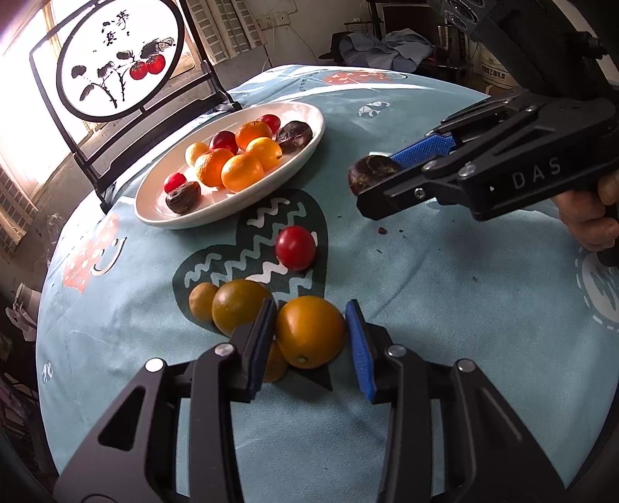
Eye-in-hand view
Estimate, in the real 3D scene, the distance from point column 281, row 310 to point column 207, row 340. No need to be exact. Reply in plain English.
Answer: Somewhere around 7 centimetres.
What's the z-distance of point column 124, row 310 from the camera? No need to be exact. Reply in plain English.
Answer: Maybe 18 centimetres.
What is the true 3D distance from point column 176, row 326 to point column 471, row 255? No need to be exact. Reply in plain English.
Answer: That's roughly 22 centimetres.
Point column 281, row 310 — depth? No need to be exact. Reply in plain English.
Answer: The camera is 12 centimetres from point column 281, row 310.
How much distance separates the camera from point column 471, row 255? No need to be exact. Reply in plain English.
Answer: Around 14 centimetres.
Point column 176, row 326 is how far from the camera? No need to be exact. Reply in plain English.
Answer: Looks like 16 centimetres.
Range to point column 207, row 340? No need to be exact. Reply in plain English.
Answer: Approximately 15 centimetres.
